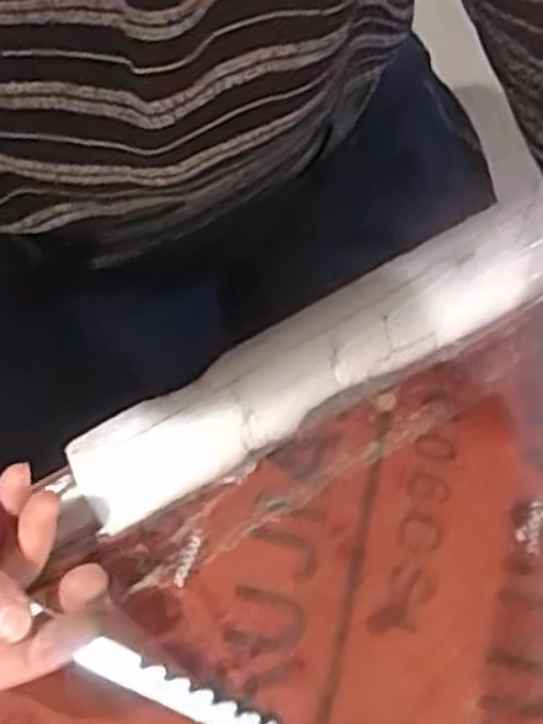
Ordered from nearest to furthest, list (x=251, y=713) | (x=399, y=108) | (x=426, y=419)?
(x=251, y=713), (x=426, y=419), (x=399, y=108)

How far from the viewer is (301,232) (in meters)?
0.550

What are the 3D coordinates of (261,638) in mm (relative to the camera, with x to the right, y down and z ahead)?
(-4, 114, 375)

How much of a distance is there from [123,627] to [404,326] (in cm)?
17.3

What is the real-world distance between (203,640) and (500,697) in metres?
0.123

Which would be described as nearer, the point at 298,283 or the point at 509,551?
the point at 509,551

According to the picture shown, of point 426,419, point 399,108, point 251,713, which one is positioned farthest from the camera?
point 399,108

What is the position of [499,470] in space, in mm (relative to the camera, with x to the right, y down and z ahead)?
(98, 47, 395)

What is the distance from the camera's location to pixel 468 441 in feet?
1.304

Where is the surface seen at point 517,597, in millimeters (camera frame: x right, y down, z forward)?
(103, 98, 384)

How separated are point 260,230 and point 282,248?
17 mm

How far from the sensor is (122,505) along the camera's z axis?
37.4 cm

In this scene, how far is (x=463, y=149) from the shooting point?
1.902 feet

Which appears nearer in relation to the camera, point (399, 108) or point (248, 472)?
point (248, 472)

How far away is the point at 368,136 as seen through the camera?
0.529 m

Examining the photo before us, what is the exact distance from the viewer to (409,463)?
0.394m

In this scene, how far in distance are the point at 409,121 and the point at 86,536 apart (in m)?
0.318

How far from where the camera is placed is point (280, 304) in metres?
0.558

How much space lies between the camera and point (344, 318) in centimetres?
39.0

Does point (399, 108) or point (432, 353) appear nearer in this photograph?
point (432, 353)

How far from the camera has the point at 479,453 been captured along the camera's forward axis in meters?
0.396
